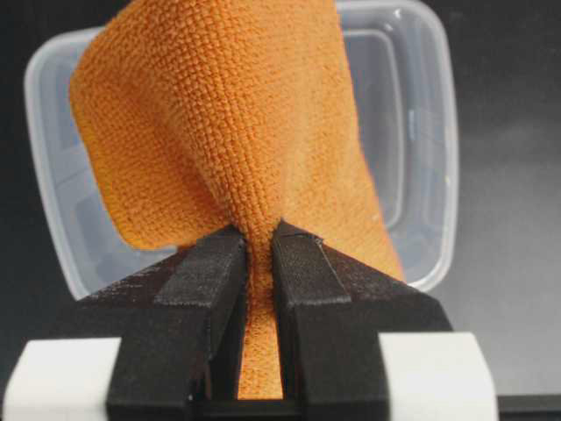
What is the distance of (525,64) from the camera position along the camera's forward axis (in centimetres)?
33.0

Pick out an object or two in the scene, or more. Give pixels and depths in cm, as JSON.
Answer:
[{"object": "towel", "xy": [228, 132], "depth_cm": 14.5}, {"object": "tub", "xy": [422, 150], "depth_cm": 33.9}]

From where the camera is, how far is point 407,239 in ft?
1.161

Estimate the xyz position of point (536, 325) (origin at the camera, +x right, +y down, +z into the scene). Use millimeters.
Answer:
(176, 79, 369)

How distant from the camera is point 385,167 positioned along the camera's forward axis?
0.349m

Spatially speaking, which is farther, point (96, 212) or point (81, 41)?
point (96, 212)

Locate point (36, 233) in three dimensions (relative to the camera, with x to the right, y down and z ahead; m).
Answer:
(-0.157, 0.018, 0.374)

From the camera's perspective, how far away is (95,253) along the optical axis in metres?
0.365

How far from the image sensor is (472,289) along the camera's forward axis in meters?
0.366

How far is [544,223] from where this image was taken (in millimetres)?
352

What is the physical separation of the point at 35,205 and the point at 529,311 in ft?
1.098

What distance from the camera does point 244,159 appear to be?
146mm

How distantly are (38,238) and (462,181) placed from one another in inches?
11.05

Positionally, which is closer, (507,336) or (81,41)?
(81,41)

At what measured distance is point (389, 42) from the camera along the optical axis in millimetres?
329

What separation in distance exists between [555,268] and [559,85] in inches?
4.58

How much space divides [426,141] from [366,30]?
0.247 feet
